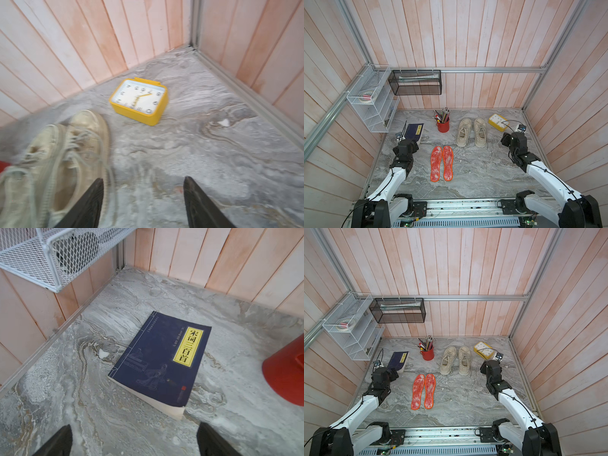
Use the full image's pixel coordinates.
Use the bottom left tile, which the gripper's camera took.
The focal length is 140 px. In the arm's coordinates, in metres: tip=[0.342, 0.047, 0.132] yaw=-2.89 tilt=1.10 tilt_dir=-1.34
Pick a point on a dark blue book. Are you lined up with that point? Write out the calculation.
Dark blue book: pixel (162, 361)
Spot straight below the gripper: (131, 446)
Error right in the image ≈ 0.052 m
Error up in the image ≈ 0.115 m
Image right, in the arm's axes = (cos(yaw), sin(yaw)) = (cos(-2.89), sin(-2.89)) = (-0.969, -0.249)
Image up, in the arm's axes = (-sin(yaw), cos(yaw)) = (0.249, -0.969)
Move = error right · image right + error up · image up = 0.052 · (-0.969, -0.249) + 0.115 · (0.249, -0.969) = (-0.022, -0.124) m
Target = tip + move = (0.342, 0.047) + (-0.022, -0.124) = (0.320, -0.077) m
Distance to move = √((-0.022)² + (-0.124)²) = 0.126 m
Lined up (within 0.02 m)? 0.126 ≥ 0.02, so no
